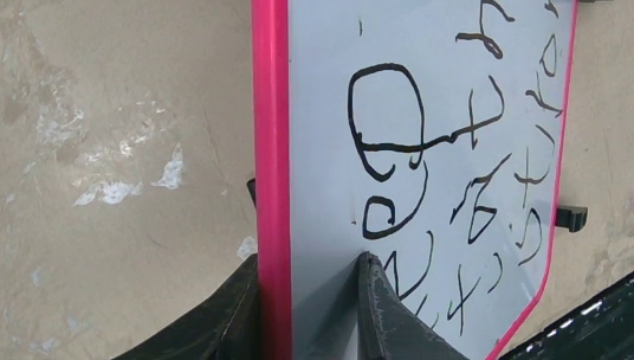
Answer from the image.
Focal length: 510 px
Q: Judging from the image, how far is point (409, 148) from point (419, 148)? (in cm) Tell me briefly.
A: Approximately 0.6 centimeters.
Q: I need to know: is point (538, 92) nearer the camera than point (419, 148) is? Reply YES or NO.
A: NO
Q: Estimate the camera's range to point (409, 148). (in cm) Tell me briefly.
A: About 15.6 centimeters.
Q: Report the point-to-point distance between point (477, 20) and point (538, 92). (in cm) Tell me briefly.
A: Looks like 9.6 centimeters.
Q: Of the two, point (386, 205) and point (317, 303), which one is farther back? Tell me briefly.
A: Point (386, 205).
